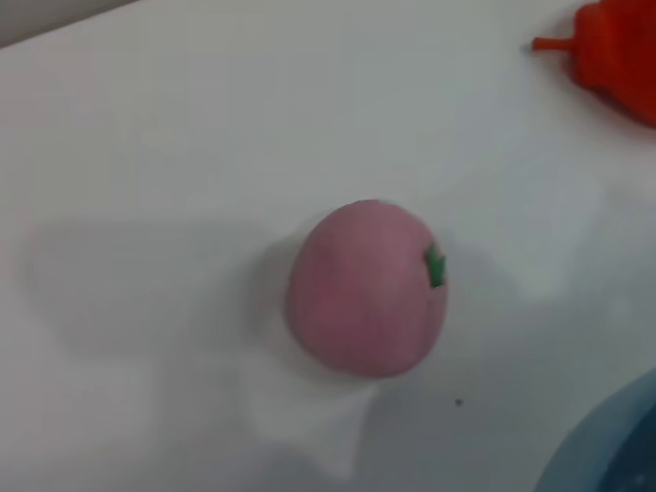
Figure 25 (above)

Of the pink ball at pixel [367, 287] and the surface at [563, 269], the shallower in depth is the pink ball at pixel [367, 287].
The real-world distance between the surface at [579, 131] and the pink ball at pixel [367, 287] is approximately 0.16 m.
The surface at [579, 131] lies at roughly 0.34 m from the camera.
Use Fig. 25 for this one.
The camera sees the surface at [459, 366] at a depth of 0.28 m.
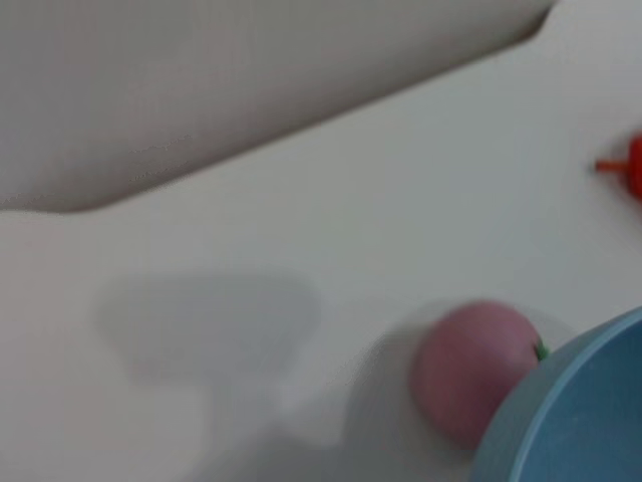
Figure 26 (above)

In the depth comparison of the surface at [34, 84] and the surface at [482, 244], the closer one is the surface at [34, 84].
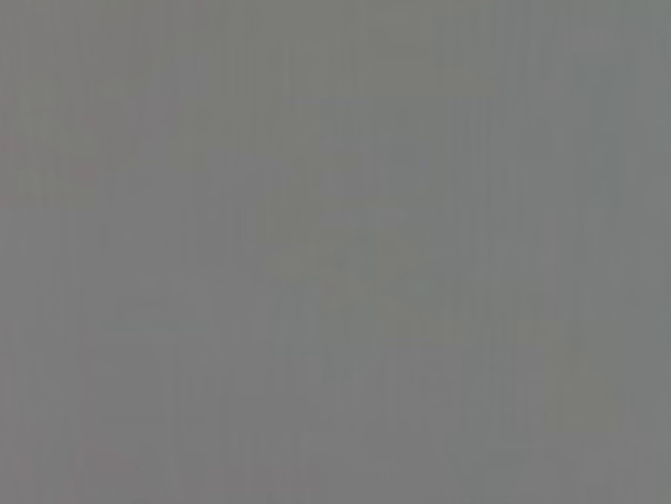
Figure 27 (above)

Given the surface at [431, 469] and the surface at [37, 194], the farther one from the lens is the surface at [431, 469].
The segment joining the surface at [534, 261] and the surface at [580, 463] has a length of 0.09 m.
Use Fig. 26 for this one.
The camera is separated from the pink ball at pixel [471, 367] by 0.25 m.
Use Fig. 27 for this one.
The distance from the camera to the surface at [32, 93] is 0.32 m.
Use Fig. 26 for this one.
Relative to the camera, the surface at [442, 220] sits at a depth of 0.34 m.
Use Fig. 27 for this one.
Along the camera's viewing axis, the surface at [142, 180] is 0.33 m out.
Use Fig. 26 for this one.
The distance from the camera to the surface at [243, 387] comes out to 0.28 m.
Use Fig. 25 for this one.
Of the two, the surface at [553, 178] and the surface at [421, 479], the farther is the surface at [553, 178].
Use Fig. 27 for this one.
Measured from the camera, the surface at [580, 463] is 0.41 m away.
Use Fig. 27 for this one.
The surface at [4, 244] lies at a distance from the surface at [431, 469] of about 0.16 m.
